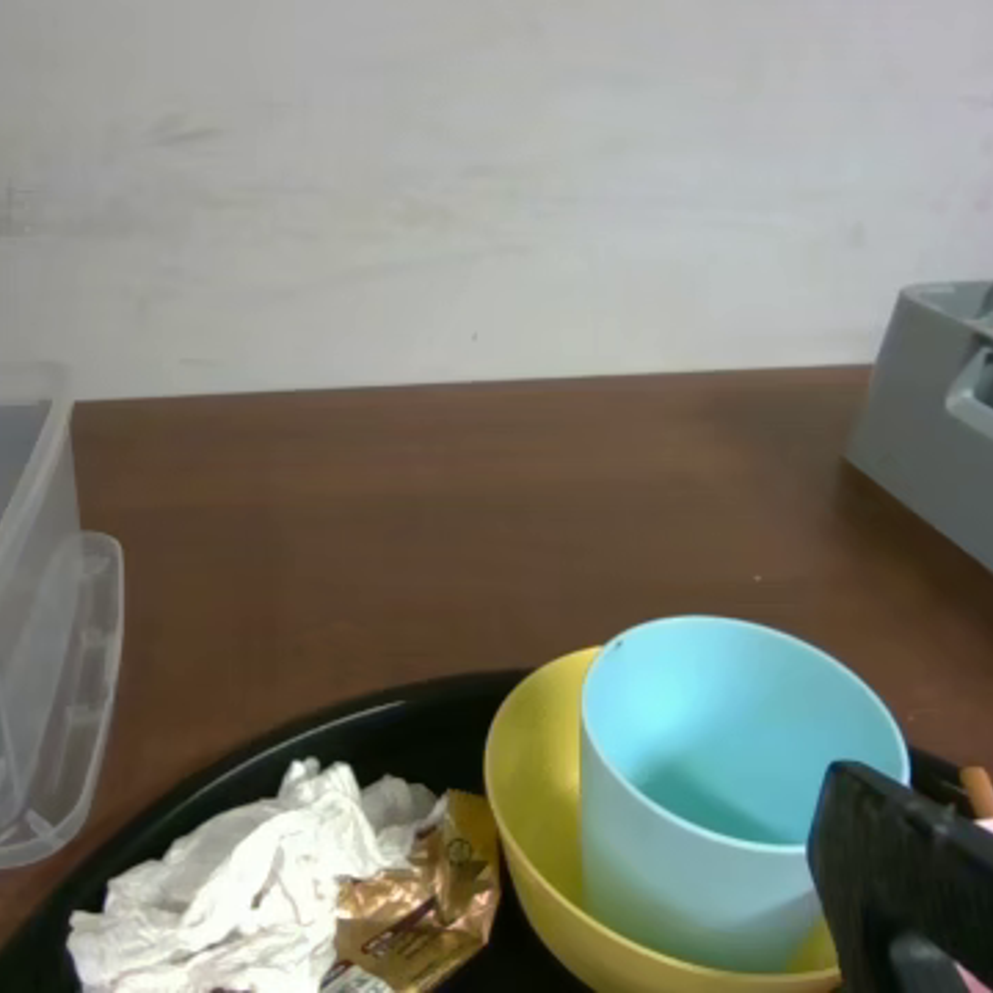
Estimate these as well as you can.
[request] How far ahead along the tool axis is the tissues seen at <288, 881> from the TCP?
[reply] Roughly 0.101 meters.
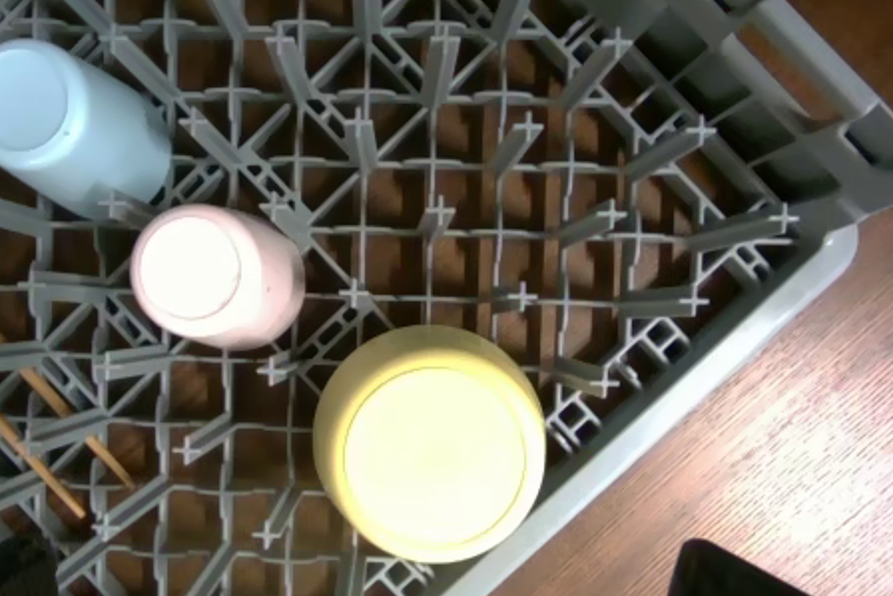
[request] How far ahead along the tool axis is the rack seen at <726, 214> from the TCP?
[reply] Roughly 0.296 meters.
